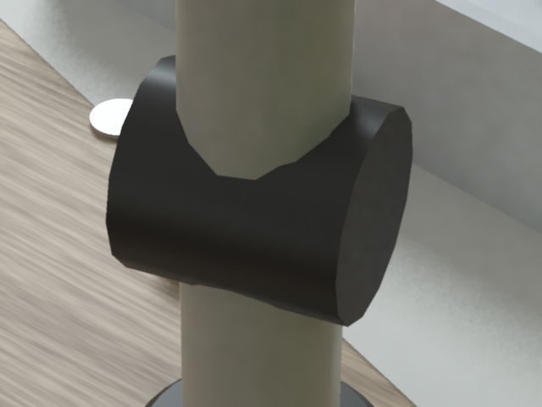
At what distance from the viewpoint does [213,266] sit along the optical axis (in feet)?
1.99

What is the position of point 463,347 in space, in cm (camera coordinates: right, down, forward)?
(6.6, 4.9, 76.7)

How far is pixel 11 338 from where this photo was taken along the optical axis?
769mm

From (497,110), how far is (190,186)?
23.3 centimetres

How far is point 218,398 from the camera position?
2.111 feet

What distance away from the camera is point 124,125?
603 mm

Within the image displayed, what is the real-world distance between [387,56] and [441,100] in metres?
0.03

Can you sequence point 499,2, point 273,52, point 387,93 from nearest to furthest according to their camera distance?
point 273,52
point 387,93
point 499,2

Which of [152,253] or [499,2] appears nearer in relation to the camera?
[152,253]

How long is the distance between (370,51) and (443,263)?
89 mm

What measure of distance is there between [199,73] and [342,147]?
1.67 inches

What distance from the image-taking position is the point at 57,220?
2.694 ft

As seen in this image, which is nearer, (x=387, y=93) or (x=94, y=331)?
(x=94, y=331)

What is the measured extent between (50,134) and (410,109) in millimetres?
139

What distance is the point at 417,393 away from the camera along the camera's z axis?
748 mm

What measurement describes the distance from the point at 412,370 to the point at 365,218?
16.5cm

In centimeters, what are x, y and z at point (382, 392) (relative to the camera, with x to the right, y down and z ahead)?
(3.7, 6.3, 74.9)

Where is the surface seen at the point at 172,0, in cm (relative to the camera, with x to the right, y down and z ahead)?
(-4.0, -8.2, 91.0)

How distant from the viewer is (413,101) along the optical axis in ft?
2.73

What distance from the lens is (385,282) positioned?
2.603 feet

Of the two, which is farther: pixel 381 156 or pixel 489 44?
pixel 489 44

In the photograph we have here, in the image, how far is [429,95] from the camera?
2.708 ft

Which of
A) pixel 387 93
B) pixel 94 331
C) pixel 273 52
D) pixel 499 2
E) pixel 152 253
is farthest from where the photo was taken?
pixel 499 2
